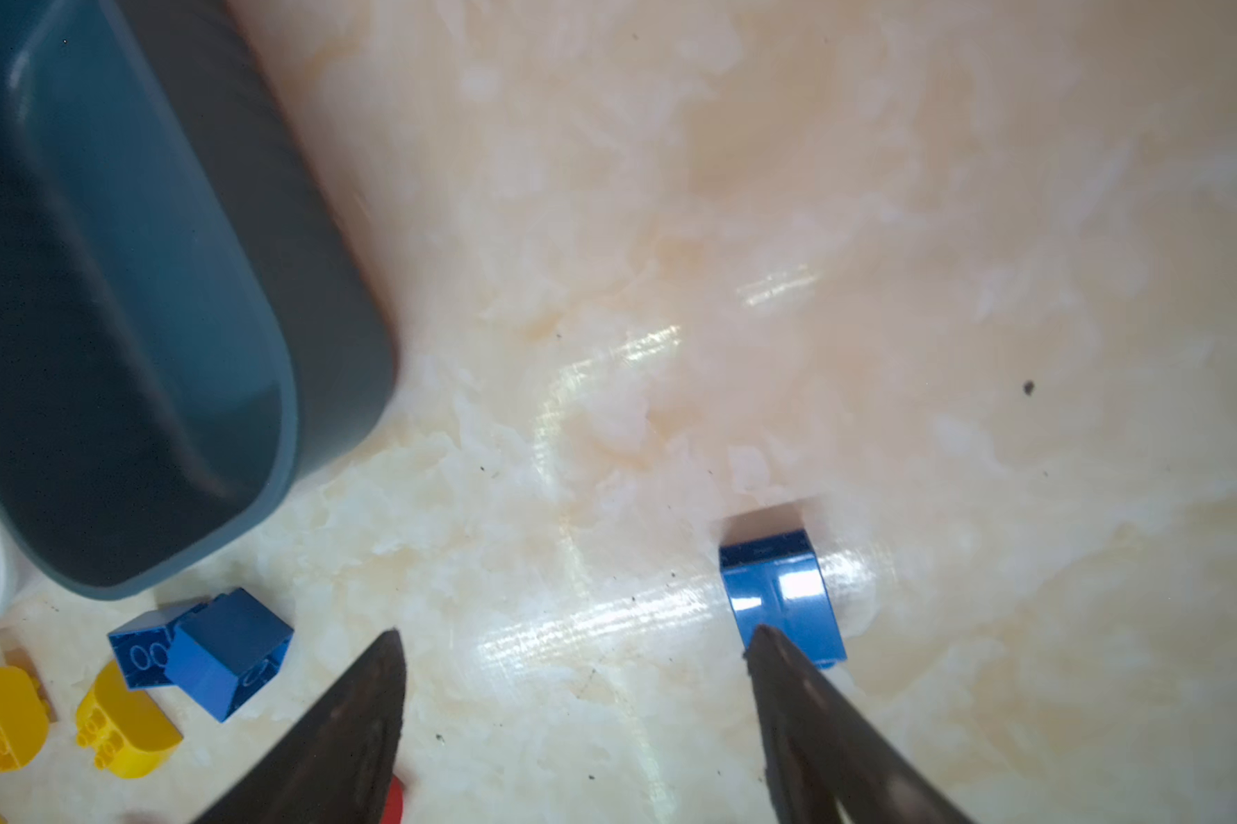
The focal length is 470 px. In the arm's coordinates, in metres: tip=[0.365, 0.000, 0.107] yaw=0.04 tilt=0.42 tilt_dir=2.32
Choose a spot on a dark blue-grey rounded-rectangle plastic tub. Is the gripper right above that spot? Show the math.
Dark blue-grey rounded-rectangle plastic tub: pixel (146, 336)
Spot straight below the gripper: (637, 491)
Gap right in the image: about -0.236 m
Gap up in the image: about 0.054 m
Image right, in the arm's axes = (cos(yaw), sin(yaw)) = (cos(0.04), sin(0.04)) = (0.999, 0.040)
Image up, in the arm's axes = (-sin(yaw), cos(yaw)) = (-0.040, 0.999)
Move = gap right * image right + gap up * image up = -0.236 * (0.999, 0.040) + 0.054 * (-0.040, 0.999) = (-0.238, 0.045) m
Goal = tip + move = (0.365, 0.000) + (-0.238, 0.045) = (0.127, 0.045) m
Distance to move = sqrt((-0.238)^2 + 0.045^2) = 0.242 m
Lined up (within 0.02 m)? 0.242 >= 0.02, so no
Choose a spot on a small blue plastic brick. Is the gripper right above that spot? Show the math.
Small blue plastic brick: pixel (230, 643)
Spot straight below the gripper: (637, 491)
Gap right in the image: about -0.191 m
Gap up in the image: about -0.082 m
Image right, in the arm's axes = (cos(yaw), sin(yaw)) = (cos(0.04), sin(0.04)) = (0.999, 0.040)
Image up, in the arm's axes = (-sin(yaw), cos(yaw)) = (-0.040, 0.999)
Move = gap right * image right + gap up * image up = -0.191 * (0.999, 0.040) + (-0.082) * (-0.040, 0.999) = (-0.188, -0.090) m
Goal = tip + move = (0.365, 0.000) + (-0.188, -0.090) = (0.177, -0.090) m
Distance to move = sqrt((-0.188)^2 + (-0.090)^2) = 0.208 m
Lined up (within 0.02 m)? 0.208 >= 0.02, so no
